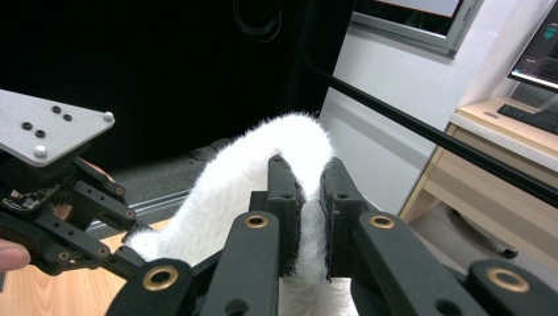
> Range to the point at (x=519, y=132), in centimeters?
approx. 105.4 centimeters
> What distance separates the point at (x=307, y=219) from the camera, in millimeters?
approx. 91 millimeters
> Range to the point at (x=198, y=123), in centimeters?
approx. 164.9 centimeters
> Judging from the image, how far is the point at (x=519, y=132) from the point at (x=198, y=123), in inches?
approx. 58.5 inches
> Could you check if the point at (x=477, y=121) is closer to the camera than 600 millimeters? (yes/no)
no
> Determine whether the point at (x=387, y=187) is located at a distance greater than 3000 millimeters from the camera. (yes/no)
no
